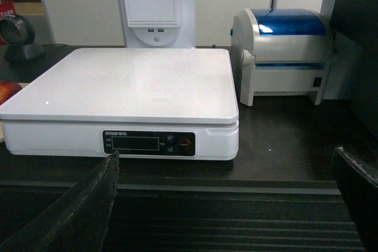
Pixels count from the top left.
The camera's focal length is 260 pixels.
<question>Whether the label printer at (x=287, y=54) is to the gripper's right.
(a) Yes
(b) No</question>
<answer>(a)</answer>
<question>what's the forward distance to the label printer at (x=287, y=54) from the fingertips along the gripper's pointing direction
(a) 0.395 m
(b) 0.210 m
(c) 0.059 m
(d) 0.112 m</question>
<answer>(a)</answer>
